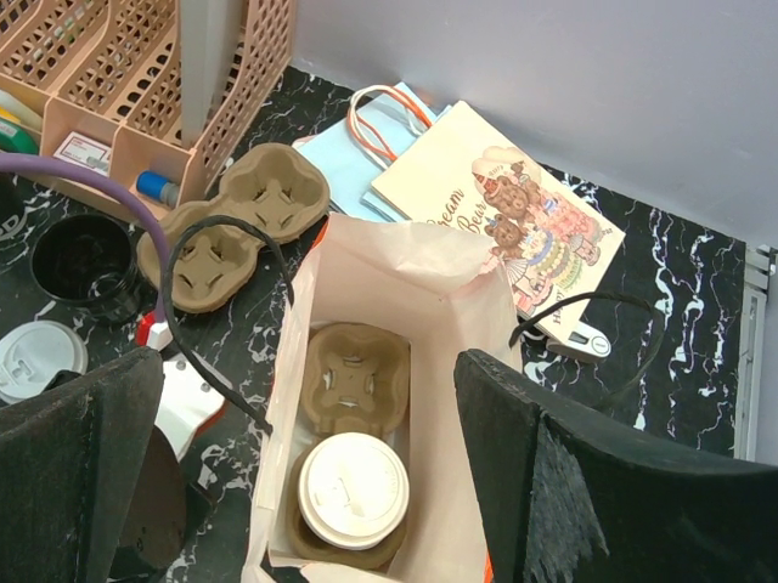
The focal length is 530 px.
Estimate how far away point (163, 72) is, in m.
0.58
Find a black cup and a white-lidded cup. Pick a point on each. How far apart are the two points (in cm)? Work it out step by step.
Black cup: pixel (83, 255), depth ≈ 51.4 cm
White-lidded cup: pixel (355, 485), depth ≈ 41.8 cm
Gap in the image plane ≈ 32.4 cm
Depth gap = 51.4 - 41.8 = 9.6 cm
Straight-line distance = √(gap in the image plane² + depth gap²) = √(32.4² + 9.6²) = 33.8 cm
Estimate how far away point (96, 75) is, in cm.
65.9
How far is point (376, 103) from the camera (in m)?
0.66
